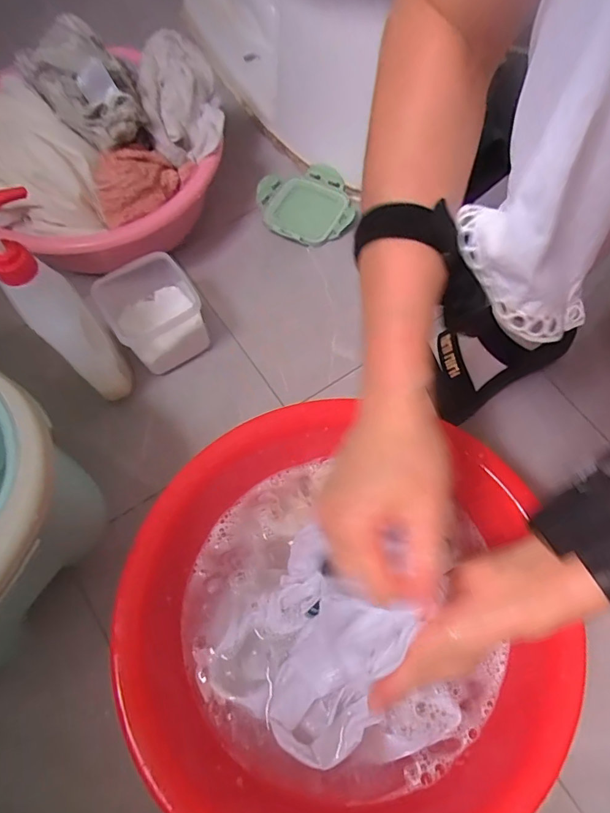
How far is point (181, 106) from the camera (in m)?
0.536
